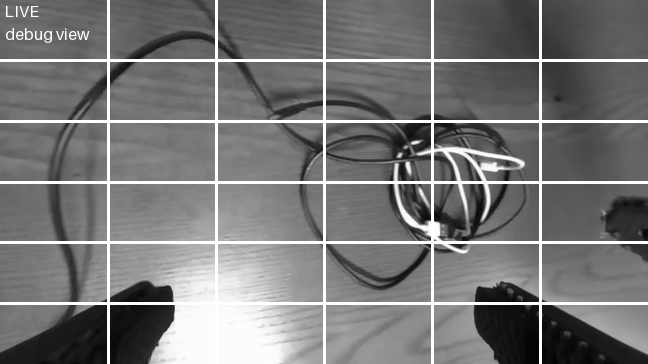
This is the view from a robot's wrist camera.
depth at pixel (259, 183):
28.4 cm
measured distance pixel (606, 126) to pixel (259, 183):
49.1 cm
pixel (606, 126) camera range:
46.4 cm
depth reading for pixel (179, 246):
26.6 cm
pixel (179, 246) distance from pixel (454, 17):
33.8 cm
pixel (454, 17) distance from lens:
33.9 cm
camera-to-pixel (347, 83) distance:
30.3 cm
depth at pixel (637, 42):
46.5 cm
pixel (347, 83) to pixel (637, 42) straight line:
46.0 cm
